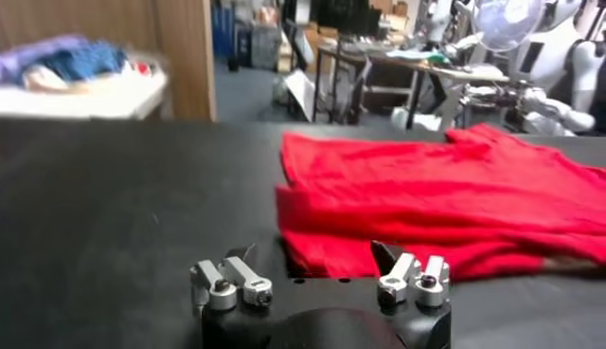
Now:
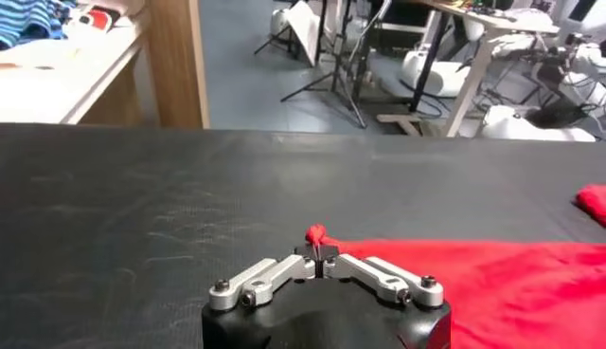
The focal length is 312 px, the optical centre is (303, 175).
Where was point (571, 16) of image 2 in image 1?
[521, 69]
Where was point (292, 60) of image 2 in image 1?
[291, 119]
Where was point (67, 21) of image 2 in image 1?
[123, 66]
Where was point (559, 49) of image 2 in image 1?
[510, 93]
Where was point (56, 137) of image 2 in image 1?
[124, 120]
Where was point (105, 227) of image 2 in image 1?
[160, 153]
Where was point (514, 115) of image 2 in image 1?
hidden
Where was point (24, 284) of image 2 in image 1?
[120, 168]
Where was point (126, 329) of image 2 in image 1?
[176, 184]
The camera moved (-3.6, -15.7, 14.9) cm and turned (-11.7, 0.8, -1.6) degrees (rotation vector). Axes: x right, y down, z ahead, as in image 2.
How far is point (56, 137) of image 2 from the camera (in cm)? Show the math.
In image 1: (124, 120)
Lens distortion: small
Corrected for the turn = (124, 120) rotated by (11.7, -0.8, 1.6) degrees = (109, 45)
Shift in y = 45 − 137 = -92 px
Pixels from centre = 45 − 175 = -130 px
Depth = (focal length × move down − pixels from centre × move ahead) ÷ shift = (312 × (-15.7) − (-130) × 14.9) ÷ (-92) = (-4898.4 − (-1937)) ÷ (-92) = -2961.4 ÷ (-92) = 32.2 cm
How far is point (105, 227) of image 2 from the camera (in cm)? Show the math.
In image 1: (160, 153)
Lens distortion: small
Corrected for the turn = (160, 153) rotated by (11.7, -0.8, 1.6) degrees = (151, 82)
Shift in y = 82 − 227 = -145 px
Pixels from centre = 82 − 175 = -93 px
Depth = (focal length × move down − pixels from centre × move ahead) ÷ shift = (312 × (-15.7) − (-93) × 14.9) ÷ (-145) = (-4898.4 − (-1385.7)) ÷ (-145) = -3512.7 ÷ (-145) = 24.2 cm
